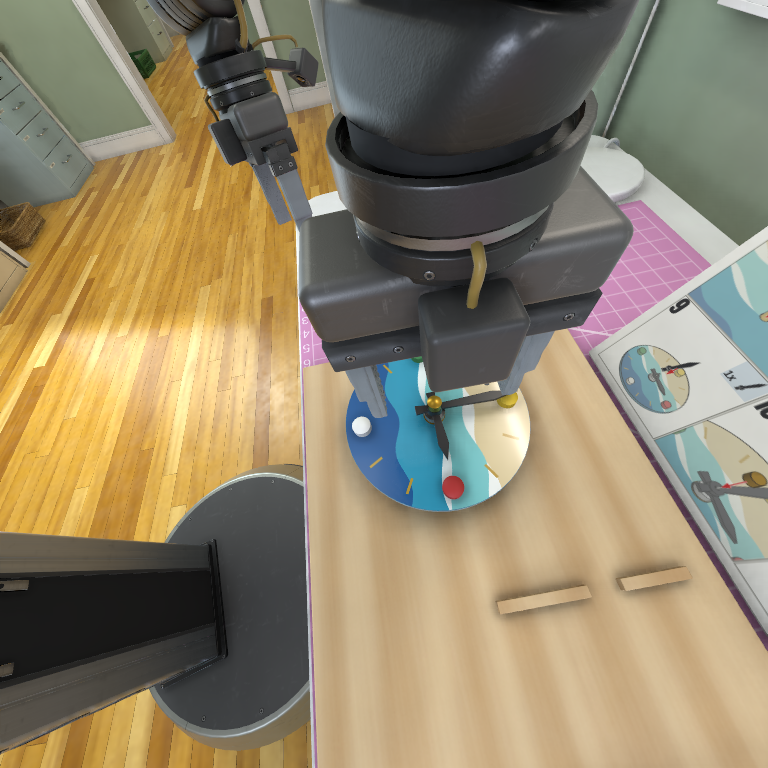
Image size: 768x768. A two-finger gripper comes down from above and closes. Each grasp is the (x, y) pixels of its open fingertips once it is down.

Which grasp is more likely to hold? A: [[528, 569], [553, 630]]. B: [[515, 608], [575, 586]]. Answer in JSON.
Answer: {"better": "A", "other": "too_narrow"}

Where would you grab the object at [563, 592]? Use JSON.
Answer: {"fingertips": [[532, 575], [549, 623]]}

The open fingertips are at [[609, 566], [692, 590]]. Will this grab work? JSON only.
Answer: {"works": false, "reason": "slips"}

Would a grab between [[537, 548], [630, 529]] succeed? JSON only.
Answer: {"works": false, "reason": "misses"}

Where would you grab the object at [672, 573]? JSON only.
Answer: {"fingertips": [[629, 539], [672, 621]]}

